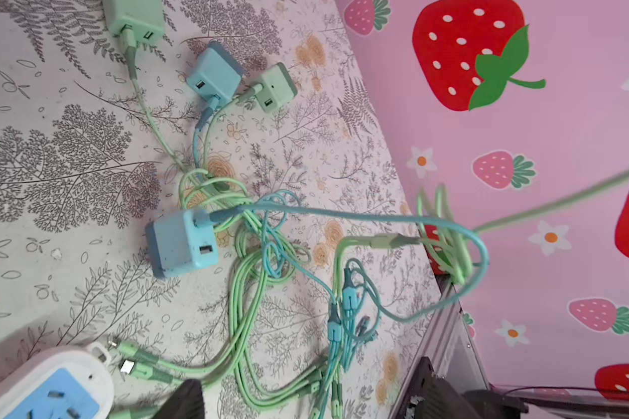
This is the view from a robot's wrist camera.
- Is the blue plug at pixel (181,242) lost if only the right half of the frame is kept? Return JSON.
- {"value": "yes"}
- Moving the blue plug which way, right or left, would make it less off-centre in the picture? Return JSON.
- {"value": "right"}
